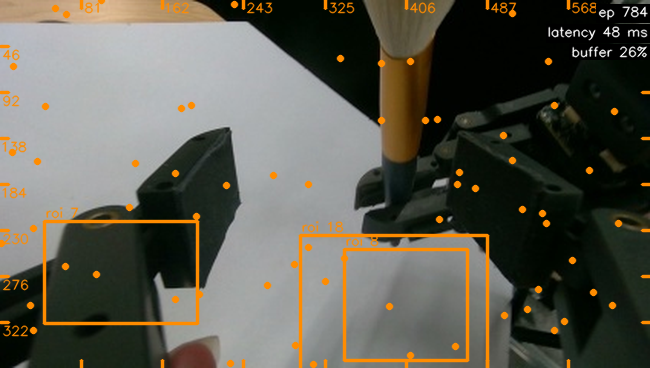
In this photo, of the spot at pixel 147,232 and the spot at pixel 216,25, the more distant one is the spot at pixel 216,25.
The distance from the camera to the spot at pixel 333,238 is 28.6 cm.
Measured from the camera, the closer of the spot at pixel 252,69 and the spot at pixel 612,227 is the spot at pixel 612,227.
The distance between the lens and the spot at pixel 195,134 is 29.7 cm.
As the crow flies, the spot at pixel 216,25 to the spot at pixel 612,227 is 51.0 cm.
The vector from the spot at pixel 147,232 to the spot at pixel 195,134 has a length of 23.9 cm.
